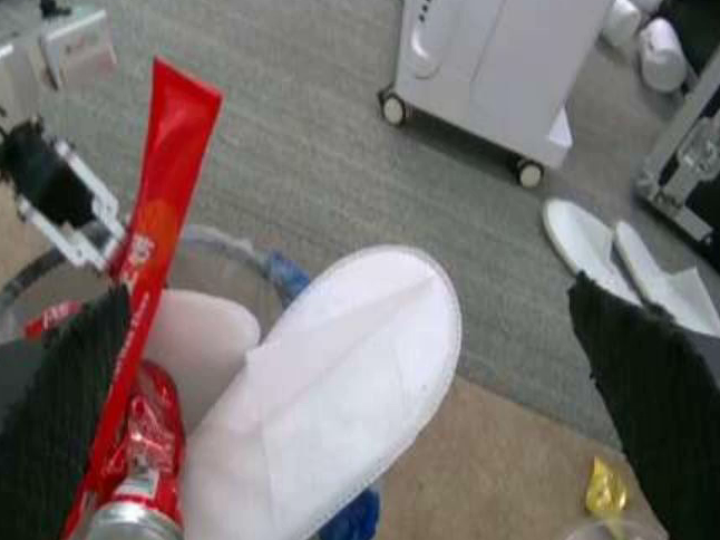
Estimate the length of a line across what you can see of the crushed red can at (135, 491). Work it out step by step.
Physical size ≈ 4.3 cm
Edge pixels: (100, 483), (178, 501)
Size in pixels = √((178 - 100)² + (501 - 483)²) = 80 px
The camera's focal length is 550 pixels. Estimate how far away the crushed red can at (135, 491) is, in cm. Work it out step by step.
Distance = focal length · physical size / size in pixels = 550 · 4.3 / 80 = 29.6 cm
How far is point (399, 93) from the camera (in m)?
1.006
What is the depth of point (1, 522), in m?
0.074
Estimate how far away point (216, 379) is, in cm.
35.1
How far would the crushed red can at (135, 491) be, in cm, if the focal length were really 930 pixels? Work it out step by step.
Distance = focal length · physical size / size in pixels = 930 · 4.3 / 80 = 50.0 cm
